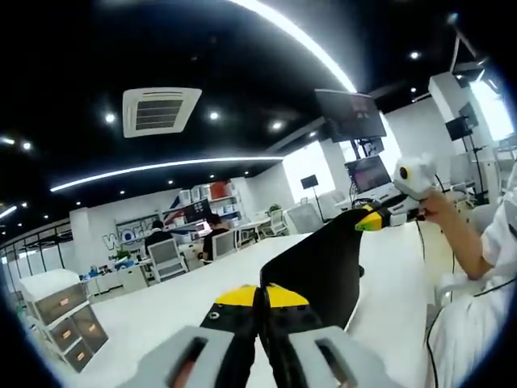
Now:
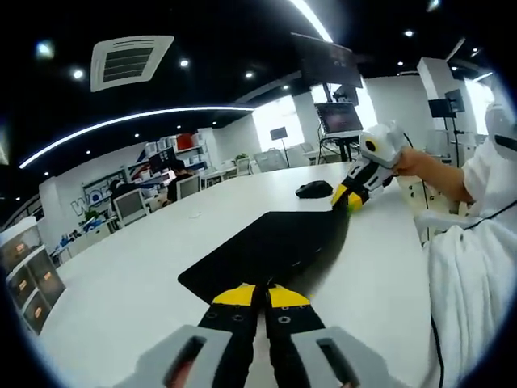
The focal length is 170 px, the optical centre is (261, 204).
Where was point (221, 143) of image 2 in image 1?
[254, 193]
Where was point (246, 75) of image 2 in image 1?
[274, 126]
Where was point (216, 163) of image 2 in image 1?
[249, 214]
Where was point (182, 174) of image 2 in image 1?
[217, 228]
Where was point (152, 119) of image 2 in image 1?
[185, 168]
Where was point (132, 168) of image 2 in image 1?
[166, 213]
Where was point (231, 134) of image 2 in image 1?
[263, 183]
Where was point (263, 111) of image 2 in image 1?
[293, 159]
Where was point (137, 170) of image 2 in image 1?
[171, 215]
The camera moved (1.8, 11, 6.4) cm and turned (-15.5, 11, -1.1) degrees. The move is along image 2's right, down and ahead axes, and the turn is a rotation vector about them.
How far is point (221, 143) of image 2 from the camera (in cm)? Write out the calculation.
In image 1: (254, 193)
Lens distortion: small
Without the rotation = (254, 193) rotated by (15.5, -11, 1.1) degrees = (220, 143)
Parallax in x = 220 - 221 = -1 px, too small to triangulate
Depth: about 614.4 cm
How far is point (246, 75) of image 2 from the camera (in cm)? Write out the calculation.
In image 1: (274, 126)
Lens distortion: too large to triangulate
Depth: about 310.5 cm
